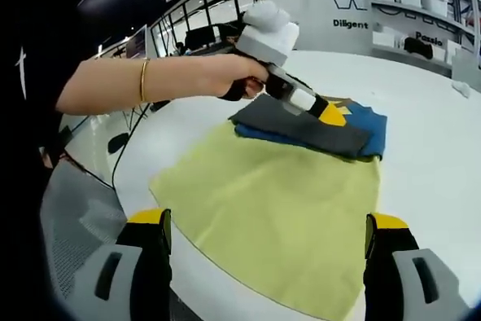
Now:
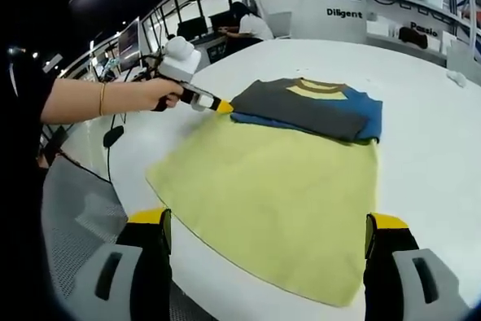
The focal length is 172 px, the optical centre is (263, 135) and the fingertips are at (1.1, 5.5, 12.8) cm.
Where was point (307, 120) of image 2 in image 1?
[310, 136]
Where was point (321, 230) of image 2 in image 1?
[320, 246]
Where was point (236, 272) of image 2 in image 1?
[235, 285]
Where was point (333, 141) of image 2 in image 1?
[336, 158]
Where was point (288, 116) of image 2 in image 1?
[292, 132]
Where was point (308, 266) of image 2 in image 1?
[305, 280]
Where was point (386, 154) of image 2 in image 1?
[388, 170]
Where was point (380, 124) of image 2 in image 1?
[384, 140]
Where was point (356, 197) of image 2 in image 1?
[357, 214]
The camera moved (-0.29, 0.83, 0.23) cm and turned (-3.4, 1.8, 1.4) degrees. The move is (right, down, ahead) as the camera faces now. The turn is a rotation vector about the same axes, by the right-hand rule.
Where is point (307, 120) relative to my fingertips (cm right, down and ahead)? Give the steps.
Match in image 1: (310, 136)
Lens distortion: small
With the camera's turn undone = (310, 136) rotated by (3.4, -1.8, -1.4) degrees = (304, 125)
Shift in y = 125 - 120 = 5 px, too small to triangulate
Estimated depth ~ 31.1 cm
Right of the camera ~ 8.2 cm
Down from the camera ~ -2.7 cm
From the fingertips = (right, down, depth) - fingertips = (8.2, -2.7, 31.1) - (1.1, 5.5, 12.8) = (7.1, -8.2, 18.3) cm
If I closed now, would that point be between the fingertips? no
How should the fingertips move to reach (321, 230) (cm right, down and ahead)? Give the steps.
Match in image 1: (320, 246)
Lens distortion: too large to triangulate
Estimated depth ~ 16.6 cm
Right of the camera ~ 6.7 cm
Down from the camera ~ 10.9 cm
From the fingertips = (right, down, depth) - fingertips = (6.7, 10.9, 16.6) - (1.1, 5.5, 12.8) = (5.6, 5.4, 3.8) cm
If I closed now, would that point be between the fingertips? no
